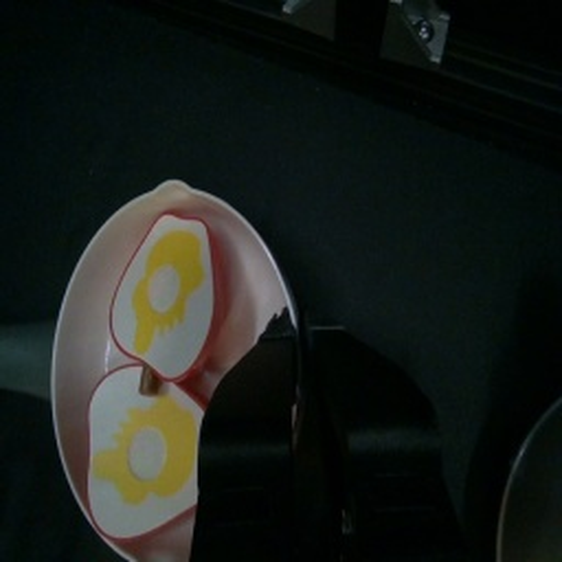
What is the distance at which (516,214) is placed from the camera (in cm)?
15.7

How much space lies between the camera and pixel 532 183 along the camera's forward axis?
15.7 centimetres

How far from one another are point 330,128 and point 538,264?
0.107 meters

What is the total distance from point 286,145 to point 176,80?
0.072 meters

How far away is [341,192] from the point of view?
6.74 inches

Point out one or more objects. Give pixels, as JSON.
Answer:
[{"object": "pan", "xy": [231, 266]}]

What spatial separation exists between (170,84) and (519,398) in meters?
0.211

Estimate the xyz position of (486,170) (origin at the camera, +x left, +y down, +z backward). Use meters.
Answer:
(-0.096, -0.039, -0.161)

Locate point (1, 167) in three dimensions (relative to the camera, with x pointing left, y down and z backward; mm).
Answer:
(170, -50, -206)

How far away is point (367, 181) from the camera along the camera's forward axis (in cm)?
17.0

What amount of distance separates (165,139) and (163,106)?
0.050 ft

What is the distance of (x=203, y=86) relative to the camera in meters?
0.191

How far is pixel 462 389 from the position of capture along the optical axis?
0.151m

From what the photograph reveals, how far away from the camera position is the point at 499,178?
16.0cm

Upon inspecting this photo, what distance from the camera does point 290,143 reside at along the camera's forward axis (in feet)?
0.585
